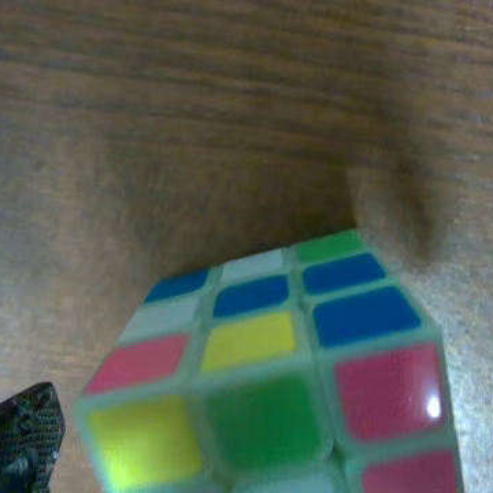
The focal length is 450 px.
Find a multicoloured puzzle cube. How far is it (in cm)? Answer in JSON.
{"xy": [269, 390], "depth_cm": 6.5}
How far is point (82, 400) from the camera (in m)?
0.07
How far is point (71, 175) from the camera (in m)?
0.11
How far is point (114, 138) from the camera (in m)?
0.11
